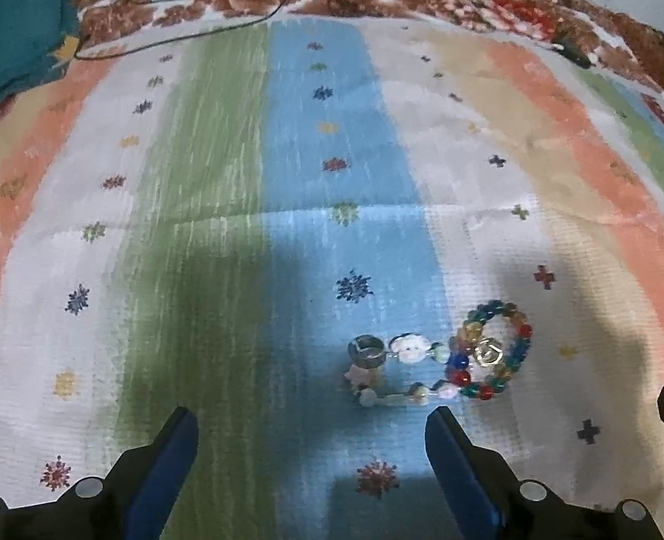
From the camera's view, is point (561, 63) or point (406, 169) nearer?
point (406, 169)

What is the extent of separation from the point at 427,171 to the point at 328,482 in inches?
9.38

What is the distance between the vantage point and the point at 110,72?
398 mm

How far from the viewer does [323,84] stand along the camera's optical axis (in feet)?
1.216

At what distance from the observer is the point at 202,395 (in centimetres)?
19.1

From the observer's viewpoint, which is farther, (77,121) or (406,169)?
(77,121)

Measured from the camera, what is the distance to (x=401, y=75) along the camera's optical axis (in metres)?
0.392

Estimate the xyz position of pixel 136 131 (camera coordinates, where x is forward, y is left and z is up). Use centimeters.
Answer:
(31.9, 18.4, 13.9)

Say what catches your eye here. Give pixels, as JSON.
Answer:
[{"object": "pale shell bracelet", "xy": [390, 372]}, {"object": "silver ring", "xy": [365, 349]}, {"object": "gold ring", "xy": [489, 352]}]

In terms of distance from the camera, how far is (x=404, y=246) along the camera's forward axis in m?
0.255

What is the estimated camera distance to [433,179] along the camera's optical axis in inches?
11.50

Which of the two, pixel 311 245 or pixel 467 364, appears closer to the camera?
pixel 467 364

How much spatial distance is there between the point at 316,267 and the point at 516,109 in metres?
0.322

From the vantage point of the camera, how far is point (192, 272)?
9.28 inches

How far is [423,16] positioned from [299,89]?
13.47 inches

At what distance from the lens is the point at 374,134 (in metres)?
0.324

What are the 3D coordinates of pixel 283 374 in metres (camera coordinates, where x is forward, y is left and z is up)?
(0.204, 0.026, -0.057)

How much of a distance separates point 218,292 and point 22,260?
0.573ft
